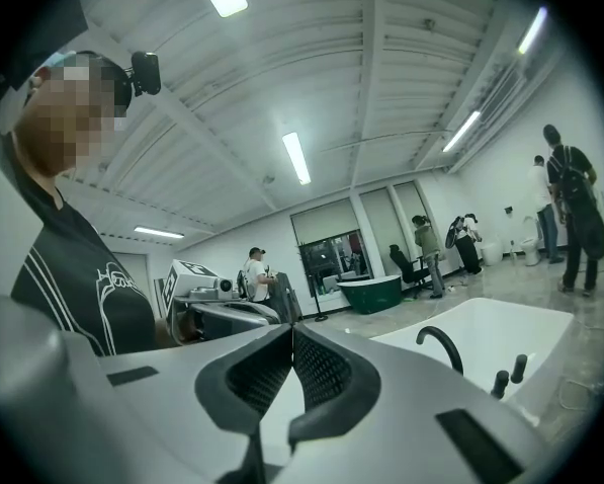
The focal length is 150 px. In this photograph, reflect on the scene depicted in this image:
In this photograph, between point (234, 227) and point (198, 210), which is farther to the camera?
point (234, 227)

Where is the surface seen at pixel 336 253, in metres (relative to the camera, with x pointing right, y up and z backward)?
(0.807, -0.270, -3.537)

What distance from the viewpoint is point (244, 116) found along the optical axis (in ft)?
4.56

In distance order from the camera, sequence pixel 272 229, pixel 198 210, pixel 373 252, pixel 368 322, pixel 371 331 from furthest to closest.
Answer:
pixel 272 229 > pixel 373 252 > pixel 198 210 > pixel 368 322 > pixel 371 331

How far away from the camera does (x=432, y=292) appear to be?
2362 millimetres

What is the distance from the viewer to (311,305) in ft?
11.08

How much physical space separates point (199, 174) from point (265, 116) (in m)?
1.30

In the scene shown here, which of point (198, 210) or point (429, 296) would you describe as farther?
point (198, 210)

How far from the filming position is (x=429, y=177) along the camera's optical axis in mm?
3135

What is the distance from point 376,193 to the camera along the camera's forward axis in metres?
3.54

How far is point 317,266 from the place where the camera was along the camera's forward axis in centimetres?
354.9

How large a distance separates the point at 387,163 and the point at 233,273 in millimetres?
4571

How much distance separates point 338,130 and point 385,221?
2373 mm

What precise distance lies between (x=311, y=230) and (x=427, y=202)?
2947mm

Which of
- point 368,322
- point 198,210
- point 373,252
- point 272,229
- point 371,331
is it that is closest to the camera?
point 371,331

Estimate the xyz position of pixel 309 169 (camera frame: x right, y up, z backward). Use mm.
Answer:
(137, 1341, -2701)

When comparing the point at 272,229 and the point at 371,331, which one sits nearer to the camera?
the point at 371,331

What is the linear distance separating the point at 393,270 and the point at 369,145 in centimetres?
266.0

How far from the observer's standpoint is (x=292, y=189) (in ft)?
10.60

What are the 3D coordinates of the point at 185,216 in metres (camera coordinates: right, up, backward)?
(-2.526, 0.593, -2.826)

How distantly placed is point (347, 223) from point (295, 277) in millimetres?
1790

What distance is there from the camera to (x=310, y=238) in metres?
3.67

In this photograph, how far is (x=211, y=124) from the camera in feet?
4.33
